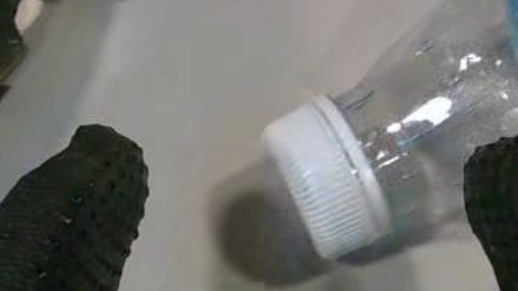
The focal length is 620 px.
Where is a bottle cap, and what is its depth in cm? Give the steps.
Location: (313, 143)
Endpoints: (297, 108), (361, 246)
Apparent size = sqrt((361 - 297)**2 + (246 - 108)**2) = 152 px
Physical size ~ 3.3 cm
Depth = focal length * physical size / apparent size = 620 * 3.3 / 152 = 13.5 cm
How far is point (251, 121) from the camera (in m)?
0.17
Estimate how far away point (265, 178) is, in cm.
15.9
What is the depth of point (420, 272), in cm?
14.4
